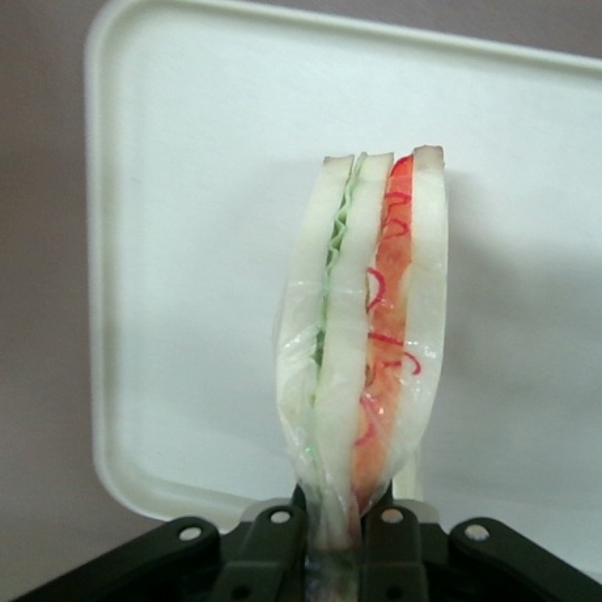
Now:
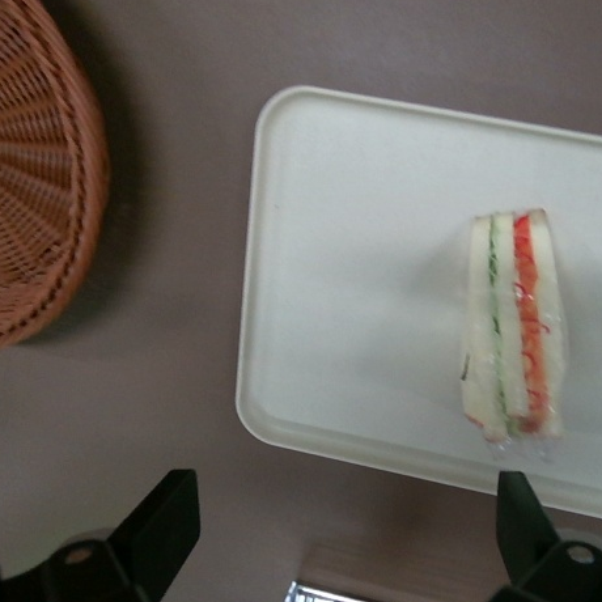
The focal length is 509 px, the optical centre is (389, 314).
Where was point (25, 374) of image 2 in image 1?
out of view
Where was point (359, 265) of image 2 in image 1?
[257, 263]
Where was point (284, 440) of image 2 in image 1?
[169, 508]
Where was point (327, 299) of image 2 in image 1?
[216, 313]
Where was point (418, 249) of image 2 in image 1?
hidden
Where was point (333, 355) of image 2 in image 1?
[229, 392]
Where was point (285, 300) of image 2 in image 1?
[158, 315]
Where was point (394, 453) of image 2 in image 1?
hidden
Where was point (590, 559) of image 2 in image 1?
on the gripper
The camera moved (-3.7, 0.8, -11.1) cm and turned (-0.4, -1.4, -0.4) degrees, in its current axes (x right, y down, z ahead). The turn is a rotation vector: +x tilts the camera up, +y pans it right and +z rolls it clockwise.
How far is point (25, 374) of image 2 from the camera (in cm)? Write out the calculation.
In image 1: out of view, so can't triangulate
Estimated depth: about 43.1 cm
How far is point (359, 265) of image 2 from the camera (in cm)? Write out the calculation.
In image 1: (257, 263)
Lens distortion: small
Corrected for the turn = (257, 263) rotated by (0.4, 1.4, 0.4) degrees = (270, 259)
Parallax in x = 270 - 359 = -89 px
Pixels from centre = 270 - 389 = -119 px
Depth = (focal length * move right - pixels from centre * move ahead) / parallax = (509 * (-3.7) - (-119) * (-11.1)) / (-89) = (-1883.3 - 1320.9) / (-89) = -3204.2 / (-89) = 36.0 cm
